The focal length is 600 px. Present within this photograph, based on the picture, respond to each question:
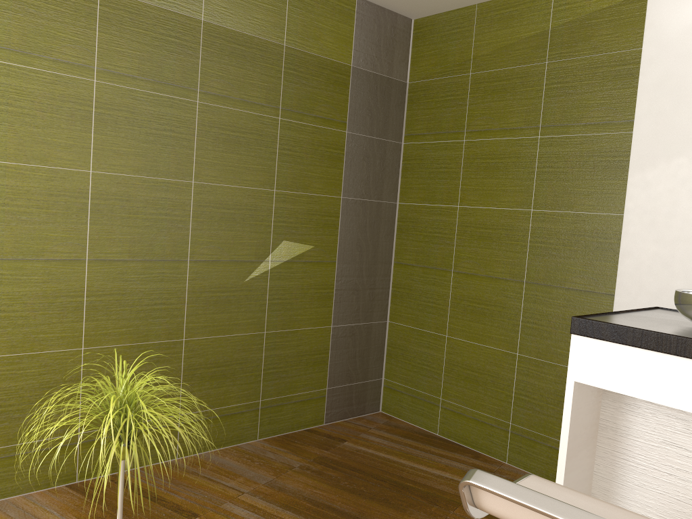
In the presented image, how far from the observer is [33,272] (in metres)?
2.67

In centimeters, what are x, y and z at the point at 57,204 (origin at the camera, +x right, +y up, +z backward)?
(-130, 25, -271)

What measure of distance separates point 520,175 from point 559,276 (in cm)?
63

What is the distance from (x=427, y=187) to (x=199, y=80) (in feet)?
5.39

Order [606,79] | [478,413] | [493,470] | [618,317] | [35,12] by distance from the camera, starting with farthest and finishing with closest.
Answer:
1. [478,413]
2. [493,470]
3. [606,79]
4. [35,12]
5. [618,317]

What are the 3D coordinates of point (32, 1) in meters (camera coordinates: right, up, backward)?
(-1.34, 1.10, -2.55)

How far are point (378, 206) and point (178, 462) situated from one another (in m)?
2.02

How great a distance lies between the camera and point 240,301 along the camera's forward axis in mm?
3415

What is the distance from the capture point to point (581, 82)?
321 centimetres

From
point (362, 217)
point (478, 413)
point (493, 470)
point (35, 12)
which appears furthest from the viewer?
point (362, 217)

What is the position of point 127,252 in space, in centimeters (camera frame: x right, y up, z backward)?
(-107, 3, -294)

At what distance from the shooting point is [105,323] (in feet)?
9.54

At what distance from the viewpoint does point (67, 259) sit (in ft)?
9.06

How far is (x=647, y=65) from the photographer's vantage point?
9.73 ft

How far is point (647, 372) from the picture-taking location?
1.67m

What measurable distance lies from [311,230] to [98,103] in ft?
4.66

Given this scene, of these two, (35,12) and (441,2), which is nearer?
(35,12)

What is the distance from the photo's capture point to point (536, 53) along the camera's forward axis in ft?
11.2

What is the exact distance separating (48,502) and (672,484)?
2.52m

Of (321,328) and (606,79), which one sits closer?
(606,79)

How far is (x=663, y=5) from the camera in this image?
9.56 feet

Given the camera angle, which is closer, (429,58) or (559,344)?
(559,344)

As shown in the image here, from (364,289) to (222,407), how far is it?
1.23 m
